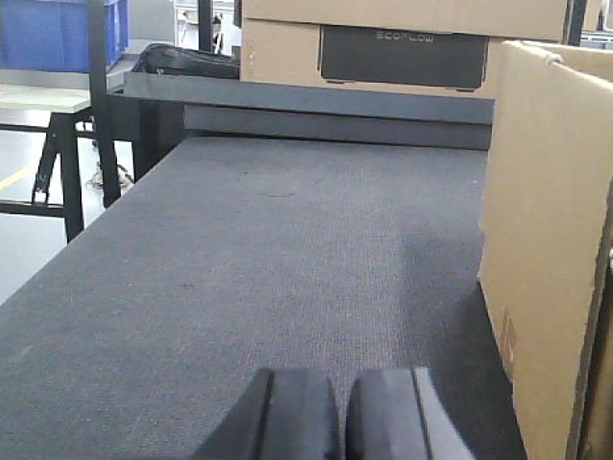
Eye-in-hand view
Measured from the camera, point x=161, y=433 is 13.8 inches away.
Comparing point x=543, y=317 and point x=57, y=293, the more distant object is point x=57, y=293.
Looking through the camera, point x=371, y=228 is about 25.6 inches away.
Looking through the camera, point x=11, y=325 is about 17.6 inches away.
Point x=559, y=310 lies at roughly 10.6 inches from the camera.
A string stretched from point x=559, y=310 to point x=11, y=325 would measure 13.9 inches.
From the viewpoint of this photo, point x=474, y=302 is 19.8 inches away.
